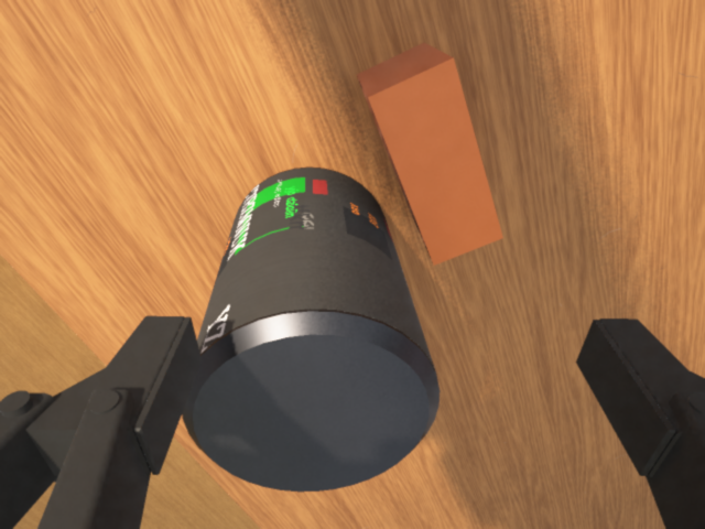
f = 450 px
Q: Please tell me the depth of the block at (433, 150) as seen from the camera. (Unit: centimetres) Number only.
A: 15.7
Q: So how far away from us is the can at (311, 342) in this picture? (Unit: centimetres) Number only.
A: 11.1
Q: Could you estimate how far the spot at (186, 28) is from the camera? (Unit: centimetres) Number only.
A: 16.8
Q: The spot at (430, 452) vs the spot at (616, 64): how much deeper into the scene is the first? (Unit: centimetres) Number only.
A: 13.1
